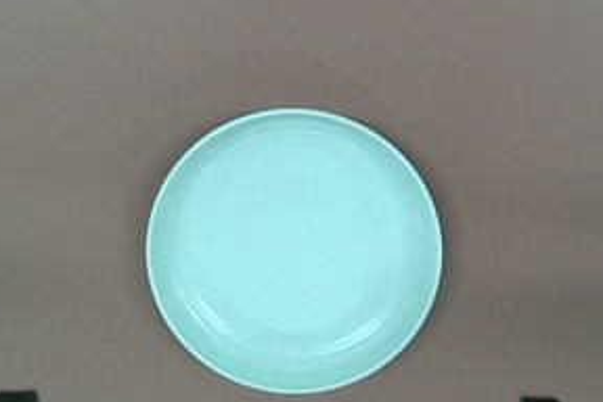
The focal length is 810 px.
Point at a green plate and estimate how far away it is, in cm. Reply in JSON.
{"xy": [296, 233], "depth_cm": 56.1}
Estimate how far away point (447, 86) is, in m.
0.548
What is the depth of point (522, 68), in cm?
54.5
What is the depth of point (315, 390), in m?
0.563
